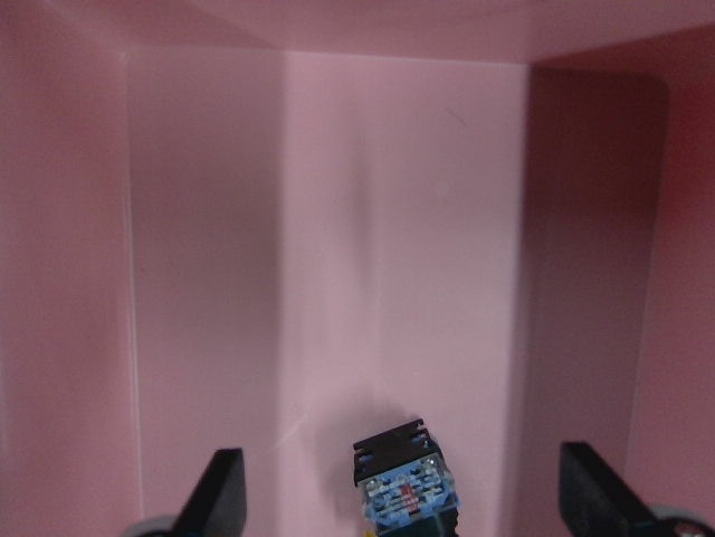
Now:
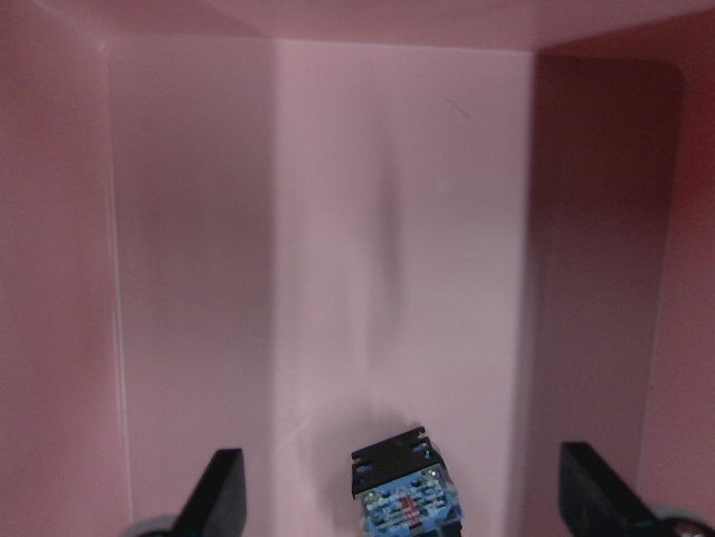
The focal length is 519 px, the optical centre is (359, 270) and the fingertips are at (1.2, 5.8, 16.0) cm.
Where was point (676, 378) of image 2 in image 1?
[663, 375]
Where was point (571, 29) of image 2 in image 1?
[563, 45]
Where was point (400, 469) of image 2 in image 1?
[400, 458]
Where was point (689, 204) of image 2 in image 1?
[674, 206]
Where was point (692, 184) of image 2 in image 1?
[676, 188]
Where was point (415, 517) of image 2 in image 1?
[414, 503]
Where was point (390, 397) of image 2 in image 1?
[390, 392]
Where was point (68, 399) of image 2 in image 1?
[87, 393]
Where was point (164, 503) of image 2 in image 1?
[169, 500]
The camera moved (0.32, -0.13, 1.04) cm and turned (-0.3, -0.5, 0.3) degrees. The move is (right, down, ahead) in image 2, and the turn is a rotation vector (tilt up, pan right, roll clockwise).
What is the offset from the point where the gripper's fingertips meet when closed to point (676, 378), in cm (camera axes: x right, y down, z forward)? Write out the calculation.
Match in image 1: (663, 375)
Lens distortion: small
Corrected for the turn = (663, 375) rotated by (0.3, 0.5, -0.3) degrees = (669, 371)
Parallax in x = 669 − 676 = -7 px, too small to triangulate
Estimated depth ≈ 20.8 cm
Right of the camera = (x − centre x) × depth ÷ focal length = (676 − 359) × 20.8 ÷ 519 = 12.7 cm
Down from the camera = (y − centre y) × depth ÷ focal length = (378 − 270) × 20.8 ÷ 519 = 4.3 cm
From the fingertips = (right, down, depth) − fingertips = (12.7, 4.3, 20.8) − (1.2, 5.8, 16.0) = (11.5, -1.5, 4.8) cm
If I closed now, would that point be between the fingertips? no
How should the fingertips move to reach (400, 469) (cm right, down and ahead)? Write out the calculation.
Match in image 1: (400, 458)
Lens distortion: small
Corrected for the turn = (400, 458) rotated by (0.3, 0.5, -0.3) degrees = (405, 455)
Parallax in y = 455 − 469 = -14 px
Pixels from centre = 455 − 270 = 185 px
Depth = (focal length × move down − pixels from centre × move ahead) ÷ parallax = (519 × (-0.13) − 185 × 1.04) ÷ (-14) = (-67.47 − 192.4) ÷ (-14) = -259.87 ÷ (-14) = 18.6 cm
Right of the camera = (x − centre x) × depth ÷ focal length = (400 − 359) × 18.6 ÷ 519 = 1.5 cm
Down from the camera = (y − centre y) × depth ÷ focal length = (469 − 270) × 18.6 ÷ 519 = 7.1 cm
From the fingertips = (right, down, depth) − fingertips = (1.5, 7.1, 18.6) − (1.2, 5.8, 16.0) = (0.3, 1.3, 2.6) cm
If I closed now, would that point be between the fingertips? no
